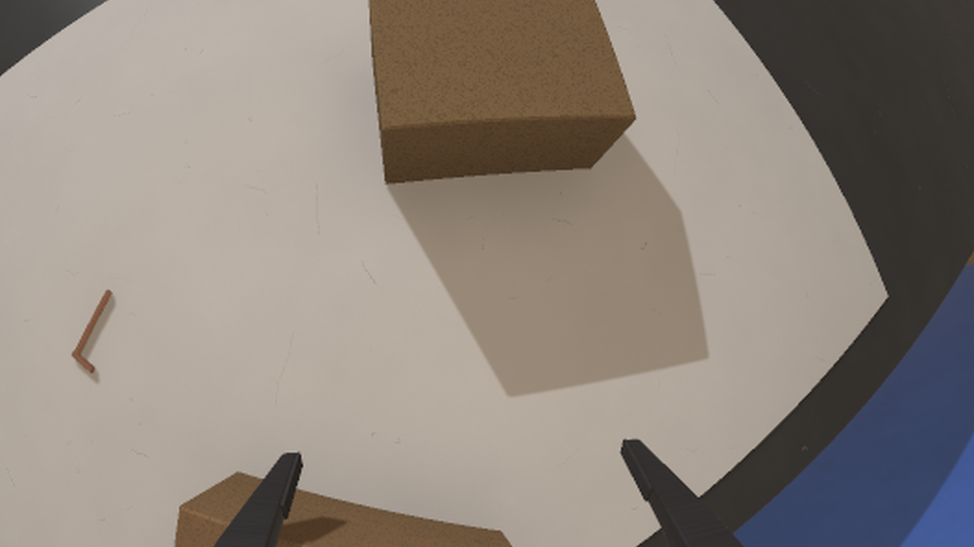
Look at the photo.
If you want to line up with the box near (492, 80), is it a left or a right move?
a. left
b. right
b. right

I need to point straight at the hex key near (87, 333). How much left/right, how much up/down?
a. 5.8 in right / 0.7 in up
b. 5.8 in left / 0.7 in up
b. 5.8 in left / 0.7 in up

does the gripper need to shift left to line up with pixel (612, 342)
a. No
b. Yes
a. No

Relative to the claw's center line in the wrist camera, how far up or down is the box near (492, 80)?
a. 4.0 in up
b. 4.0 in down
a. 4.0 in up

